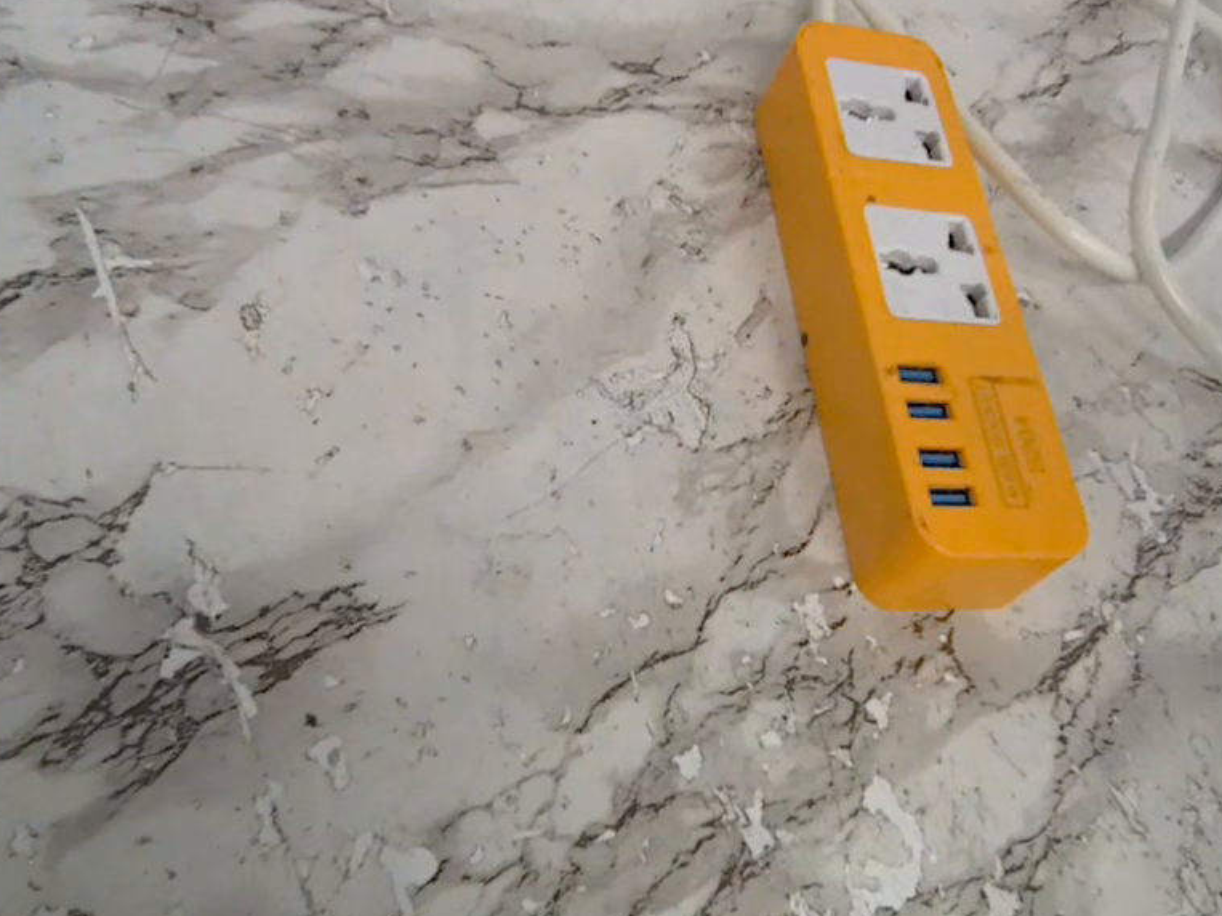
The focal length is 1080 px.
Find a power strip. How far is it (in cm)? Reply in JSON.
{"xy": [953, 482], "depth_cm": 25.3}
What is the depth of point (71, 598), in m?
0.214
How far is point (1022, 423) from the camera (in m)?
0.267
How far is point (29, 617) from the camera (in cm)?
21.0
